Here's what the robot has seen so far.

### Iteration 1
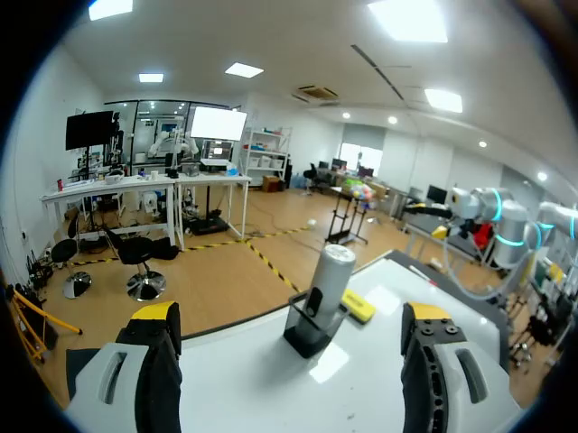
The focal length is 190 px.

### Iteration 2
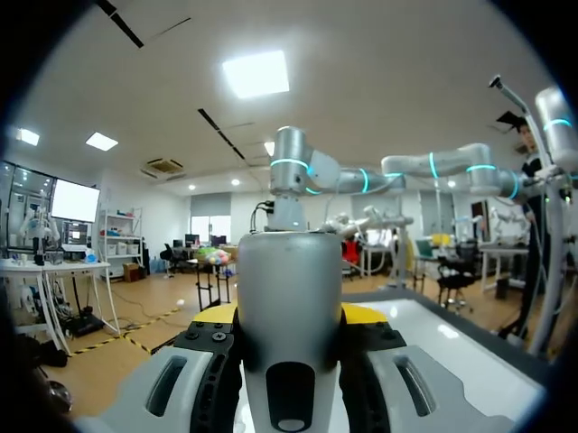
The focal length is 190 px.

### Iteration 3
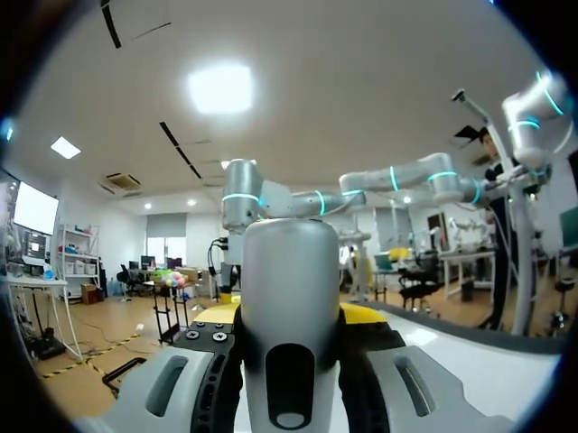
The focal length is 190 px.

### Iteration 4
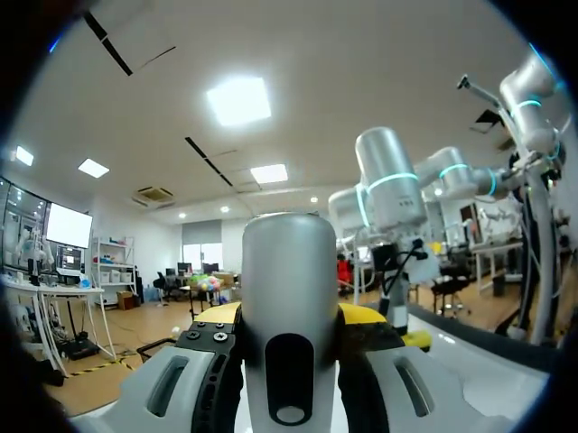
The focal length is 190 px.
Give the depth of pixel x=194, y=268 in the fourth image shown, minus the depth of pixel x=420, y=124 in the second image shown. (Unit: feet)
9.2

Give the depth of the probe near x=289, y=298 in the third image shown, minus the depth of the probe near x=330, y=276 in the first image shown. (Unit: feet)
-0.5

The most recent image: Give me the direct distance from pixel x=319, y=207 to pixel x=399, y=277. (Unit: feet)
17.0

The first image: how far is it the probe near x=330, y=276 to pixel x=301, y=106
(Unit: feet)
18.1

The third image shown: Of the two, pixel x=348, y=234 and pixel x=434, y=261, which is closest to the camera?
pixel x=348, y=234

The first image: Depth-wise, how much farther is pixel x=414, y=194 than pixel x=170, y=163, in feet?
5.7

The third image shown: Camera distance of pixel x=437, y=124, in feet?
6.6

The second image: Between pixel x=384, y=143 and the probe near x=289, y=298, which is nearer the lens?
probe near x=289, y=298

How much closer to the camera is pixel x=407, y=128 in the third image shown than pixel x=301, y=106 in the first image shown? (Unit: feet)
7.9

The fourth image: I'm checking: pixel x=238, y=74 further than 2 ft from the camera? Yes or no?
yes

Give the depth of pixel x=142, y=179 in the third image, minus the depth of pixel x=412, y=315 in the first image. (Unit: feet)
9.3

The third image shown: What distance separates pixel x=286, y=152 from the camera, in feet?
9.6

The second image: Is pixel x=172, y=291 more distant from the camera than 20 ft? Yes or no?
no

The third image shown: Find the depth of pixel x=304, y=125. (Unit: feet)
7.6

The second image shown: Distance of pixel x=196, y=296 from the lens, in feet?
9.2

